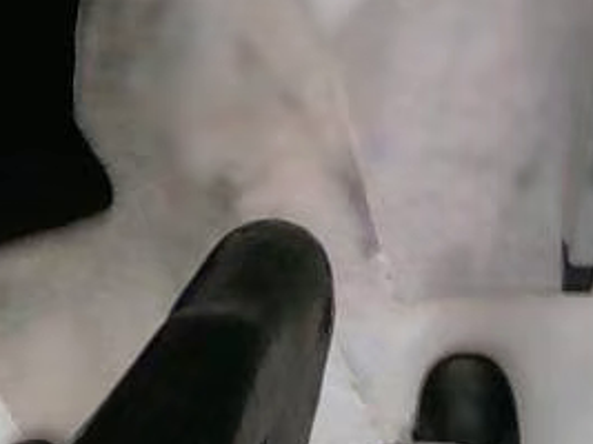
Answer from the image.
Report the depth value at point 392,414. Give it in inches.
Roughly 25.2 inches from the viewpoint.
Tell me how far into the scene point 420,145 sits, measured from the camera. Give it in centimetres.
64.1 centimetres from the camera.
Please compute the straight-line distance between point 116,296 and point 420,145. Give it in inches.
I get 9.6 inches.
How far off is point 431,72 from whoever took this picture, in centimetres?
64.0 centimetres from the camera.
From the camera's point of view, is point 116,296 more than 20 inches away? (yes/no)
Yes.
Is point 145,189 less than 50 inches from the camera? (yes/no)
Yes.
